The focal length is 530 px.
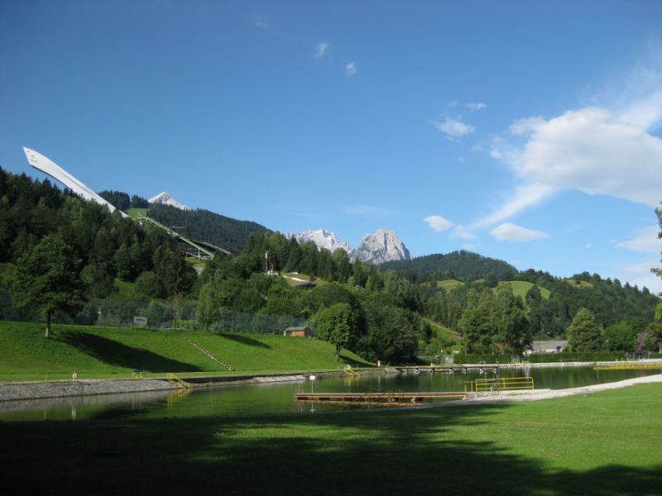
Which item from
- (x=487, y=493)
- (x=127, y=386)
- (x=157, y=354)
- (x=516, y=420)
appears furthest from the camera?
(x=157, y=354)

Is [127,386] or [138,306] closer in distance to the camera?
[127,386]

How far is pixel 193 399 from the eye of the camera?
40.0 metres

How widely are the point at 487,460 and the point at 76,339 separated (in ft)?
184

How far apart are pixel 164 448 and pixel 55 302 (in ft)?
158

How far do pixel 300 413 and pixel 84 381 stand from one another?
23640 mm

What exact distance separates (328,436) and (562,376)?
205 ft

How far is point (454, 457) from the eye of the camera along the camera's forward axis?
13.4 metres

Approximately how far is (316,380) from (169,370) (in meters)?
18.3

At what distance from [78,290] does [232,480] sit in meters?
54.6

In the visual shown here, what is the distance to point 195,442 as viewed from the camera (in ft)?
49.1

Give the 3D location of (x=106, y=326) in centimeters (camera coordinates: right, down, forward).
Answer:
(-2925, 1029, 6962)

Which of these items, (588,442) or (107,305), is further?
(107,305)

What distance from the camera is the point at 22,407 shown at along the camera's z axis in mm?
32719

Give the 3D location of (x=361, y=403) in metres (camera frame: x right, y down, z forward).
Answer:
(2.40, 12.40, 42.50)

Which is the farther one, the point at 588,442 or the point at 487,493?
the point at 588,442

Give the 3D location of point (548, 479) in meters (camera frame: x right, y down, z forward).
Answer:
(4.48, 4.77, 11.03)

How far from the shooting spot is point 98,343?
61.0m

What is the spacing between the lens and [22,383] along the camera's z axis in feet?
125

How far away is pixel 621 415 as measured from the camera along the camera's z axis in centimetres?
2153

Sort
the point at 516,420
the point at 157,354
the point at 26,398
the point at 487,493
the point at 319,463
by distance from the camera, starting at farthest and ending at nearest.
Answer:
the point at 157,354, the point at 26,398, the point at 516,420, the point at 319,463, the point at 487,493

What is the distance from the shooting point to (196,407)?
3409cm

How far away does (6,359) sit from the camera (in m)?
49.0
